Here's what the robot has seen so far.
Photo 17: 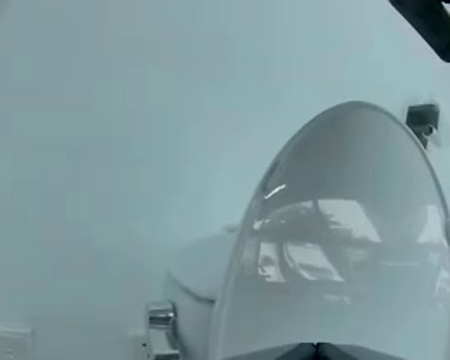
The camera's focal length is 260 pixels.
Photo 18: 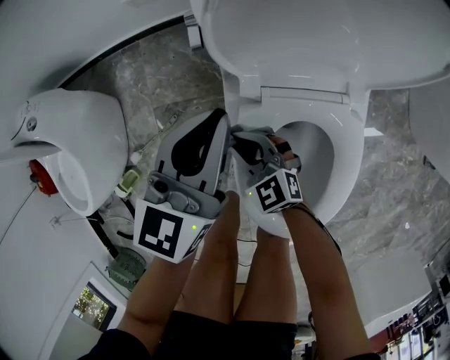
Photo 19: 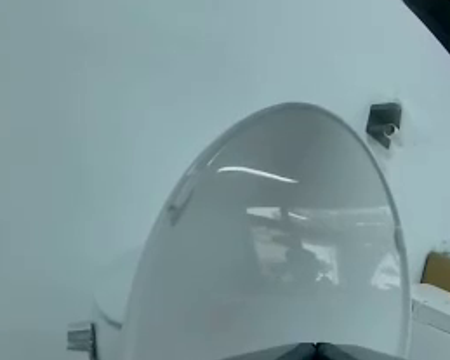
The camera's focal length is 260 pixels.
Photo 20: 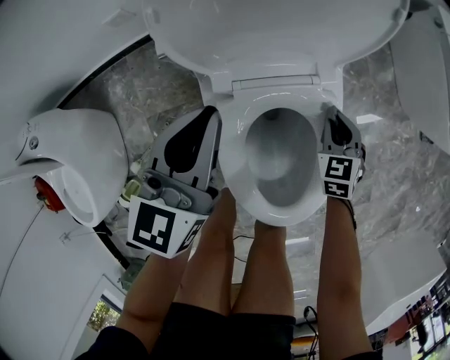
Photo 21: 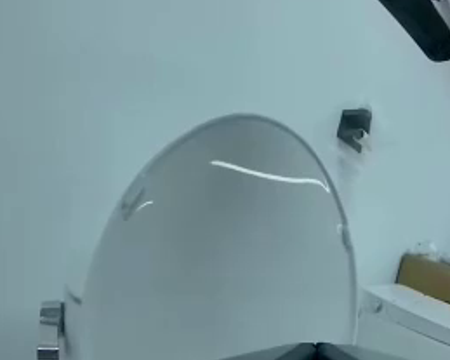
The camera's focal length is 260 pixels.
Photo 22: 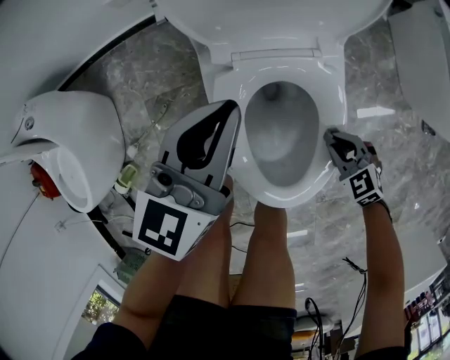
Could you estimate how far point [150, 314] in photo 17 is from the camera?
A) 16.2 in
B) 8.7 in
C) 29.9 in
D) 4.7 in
B
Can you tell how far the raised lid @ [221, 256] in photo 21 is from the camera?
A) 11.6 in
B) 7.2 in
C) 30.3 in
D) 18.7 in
A
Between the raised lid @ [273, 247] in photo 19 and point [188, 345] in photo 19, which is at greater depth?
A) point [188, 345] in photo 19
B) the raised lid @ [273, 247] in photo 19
B
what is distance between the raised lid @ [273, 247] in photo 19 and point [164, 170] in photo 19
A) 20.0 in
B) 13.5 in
B
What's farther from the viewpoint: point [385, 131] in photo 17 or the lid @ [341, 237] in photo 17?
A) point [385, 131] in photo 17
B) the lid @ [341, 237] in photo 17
A
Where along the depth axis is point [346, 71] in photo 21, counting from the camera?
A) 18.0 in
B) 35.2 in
B
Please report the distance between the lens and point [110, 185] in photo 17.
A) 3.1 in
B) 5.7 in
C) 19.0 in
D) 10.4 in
C
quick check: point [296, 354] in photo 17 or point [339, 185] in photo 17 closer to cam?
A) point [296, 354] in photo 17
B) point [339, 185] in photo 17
A
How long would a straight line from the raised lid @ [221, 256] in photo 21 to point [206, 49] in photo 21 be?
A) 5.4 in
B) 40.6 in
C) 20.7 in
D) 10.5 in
C
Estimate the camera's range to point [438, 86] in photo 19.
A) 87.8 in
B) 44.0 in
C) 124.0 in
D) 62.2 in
B
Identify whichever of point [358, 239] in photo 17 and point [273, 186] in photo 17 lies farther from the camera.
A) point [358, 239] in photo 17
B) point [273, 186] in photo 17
A
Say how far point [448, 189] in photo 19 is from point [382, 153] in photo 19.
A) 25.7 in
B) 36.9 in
B
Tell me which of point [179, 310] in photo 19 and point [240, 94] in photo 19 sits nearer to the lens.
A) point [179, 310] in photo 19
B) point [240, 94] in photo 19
A
